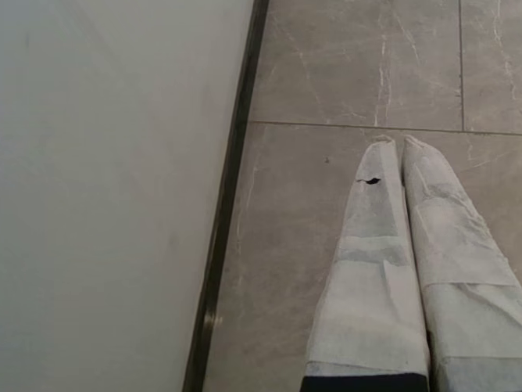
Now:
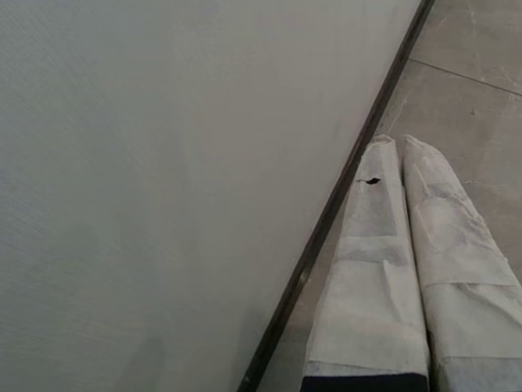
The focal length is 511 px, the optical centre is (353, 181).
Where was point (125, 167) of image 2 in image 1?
out of view
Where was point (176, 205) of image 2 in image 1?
out of view
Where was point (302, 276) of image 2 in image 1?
out of view
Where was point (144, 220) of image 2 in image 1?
out of view
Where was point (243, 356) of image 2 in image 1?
out of view
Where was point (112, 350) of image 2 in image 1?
out of view
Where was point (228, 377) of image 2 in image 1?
out of view
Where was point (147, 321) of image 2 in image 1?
out of view
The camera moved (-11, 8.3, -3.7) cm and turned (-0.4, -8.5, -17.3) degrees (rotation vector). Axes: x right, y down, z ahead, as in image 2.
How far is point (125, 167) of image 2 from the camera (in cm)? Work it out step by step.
Same point in image 1: out of view, so can't triangulate
Depth by eye ≈ 28.5 cm
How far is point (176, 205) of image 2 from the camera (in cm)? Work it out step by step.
Same point in image 1: out of view, so can't triangulate
Depth by eye ≈ 35.4 cm
